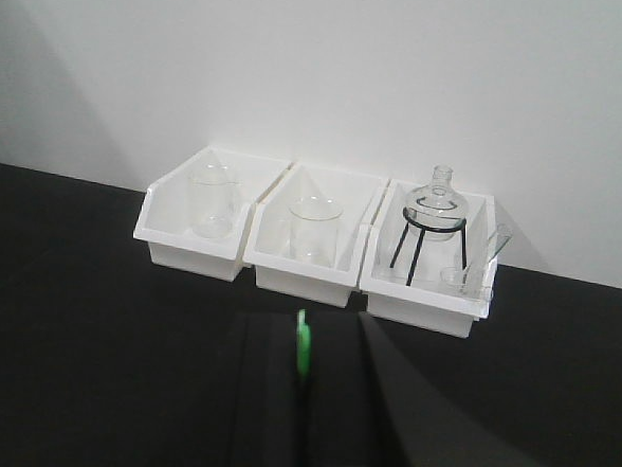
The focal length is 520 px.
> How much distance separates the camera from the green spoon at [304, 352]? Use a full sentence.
The distance between the lens and the green spoon at [304, 352] is 4.1 inches.
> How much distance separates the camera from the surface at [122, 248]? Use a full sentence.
The distance between the lens and the surface at [122, 248] is 31.3 inches.
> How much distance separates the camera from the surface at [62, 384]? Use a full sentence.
The distance between the lens and the surface at [62, 384] is 21.9 inches.
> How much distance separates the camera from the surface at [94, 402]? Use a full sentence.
The distance between the lens and the surface at [94, 402] is 21.2 inches.
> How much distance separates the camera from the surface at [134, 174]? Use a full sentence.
The distance between the lens and the surface at [134, 174] is 37.8 inches.
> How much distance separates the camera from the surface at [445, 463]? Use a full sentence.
The distance between the lens and the surface at [445, 463] is 2.7 inches.
